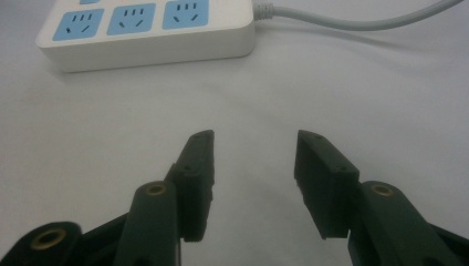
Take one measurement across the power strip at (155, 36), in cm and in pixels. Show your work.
Physical size ~ 16.6 cm
Endpoints: (38, 36), (253, 36)
Apparent size = 253 - 38 = 215 px
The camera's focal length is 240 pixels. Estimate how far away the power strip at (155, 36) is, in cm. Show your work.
Depth = focal length * physical size / apparent size = 240 * 16.6 / 215 = 18.5 cm
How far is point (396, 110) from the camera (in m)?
0.162
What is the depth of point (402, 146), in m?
0.150
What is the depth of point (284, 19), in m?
0.214
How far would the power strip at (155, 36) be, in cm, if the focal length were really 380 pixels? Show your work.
Depth = focal length * physical size / apparent size = 380 * 16.6 / 215 = 29.3 cm
